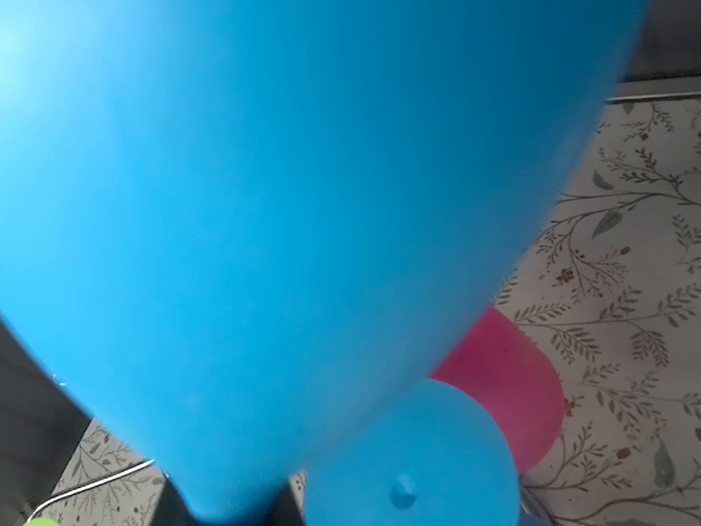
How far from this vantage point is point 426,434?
0.680 feet

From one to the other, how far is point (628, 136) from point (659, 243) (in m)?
0.118

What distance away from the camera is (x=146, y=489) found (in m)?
0.697

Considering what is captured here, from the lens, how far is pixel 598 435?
0.492 metres

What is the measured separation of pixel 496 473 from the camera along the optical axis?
0.189 meters

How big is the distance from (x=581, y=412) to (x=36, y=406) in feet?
2.475

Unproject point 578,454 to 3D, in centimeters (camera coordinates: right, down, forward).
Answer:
(17.0, 13.6, 49.2)

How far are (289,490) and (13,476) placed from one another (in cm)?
92.6

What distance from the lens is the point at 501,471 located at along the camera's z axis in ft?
0.619

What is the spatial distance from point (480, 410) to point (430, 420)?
1.8cm

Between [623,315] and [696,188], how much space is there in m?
0.126

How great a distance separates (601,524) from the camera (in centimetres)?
46.6

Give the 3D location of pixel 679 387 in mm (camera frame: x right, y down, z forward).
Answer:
(237, 82, 481)

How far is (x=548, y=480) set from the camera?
493 millimetres

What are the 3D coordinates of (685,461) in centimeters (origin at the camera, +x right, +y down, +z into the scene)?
(22.7, 12.6, 46.0)

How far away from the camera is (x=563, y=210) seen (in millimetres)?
592

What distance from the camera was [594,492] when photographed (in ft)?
1.561
